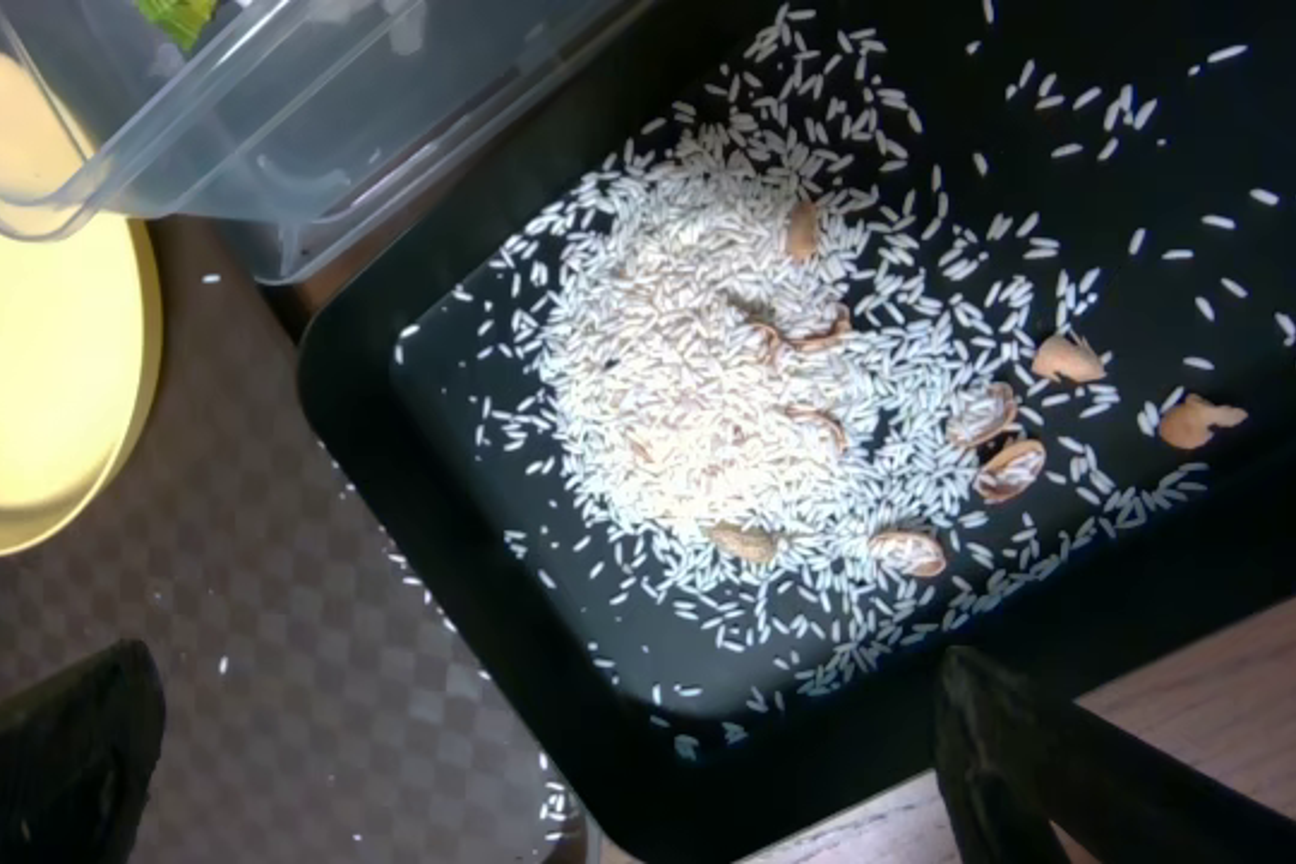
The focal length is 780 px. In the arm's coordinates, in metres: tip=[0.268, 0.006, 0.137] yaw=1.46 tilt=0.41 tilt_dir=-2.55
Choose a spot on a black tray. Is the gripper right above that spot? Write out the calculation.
Black tray: at (1158, 586)
Where the gripper would land: (669, 490)
Error right in the picture ≈ 0.120 m
Error up in the picture ≈ -0.014 m
Picture right, in the arm's axes = (cos(yaw), sin(yaw)) = (cos(1.46), sin(1.46)) = (0.111, 0.994)
Picture up, in the arm's axes = (-sin(yaw), cos(yaw)) = (-0.994, 0.111)
Move = error right × picture right + error up × picture up = 0.120 × (0.111, 0.994) + (-0.014) × (-0.994, 0.111) = (0.027, 0.118) m
Goal = tip + move = (0.268, 0.006) + (0.027, 0.118) = (0.295, 0.124) m
Distance to move = √(0.027² + 0.118²) = 0.121 m
Lined up (within 0.02 m)? 0.121 ≥ 0.02, so no
